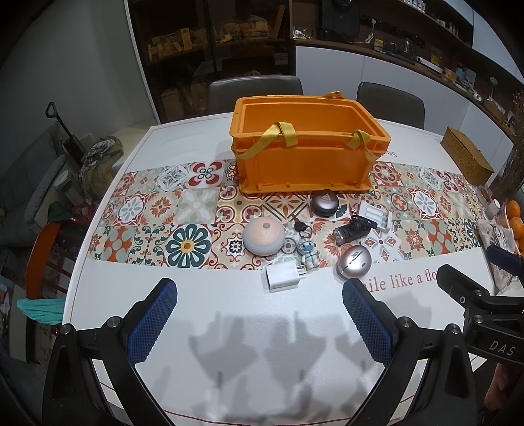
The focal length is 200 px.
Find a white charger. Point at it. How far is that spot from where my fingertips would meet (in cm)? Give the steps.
Where the fingertips would meet: pixel (259, 275), depth ≈ 13.1 cm
White charger: pixel (284, 274), depth ≈ 29.5 cm
Ahead = object depth - fingertip depth = 29.5 - 13.1 = 16.4 cm
Right of the fingertips ≈ 3.8 cm
Down from the fingertips ≈ 4.2 cm
Straight-line distance = √(ahead² + right² + down²) = √(16.4² + 3.8² + 4.2²) = 17.4 cm
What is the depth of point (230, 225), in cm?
37.8
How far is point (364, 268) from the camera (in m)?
0.286
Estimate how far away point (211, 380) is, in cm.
22.6
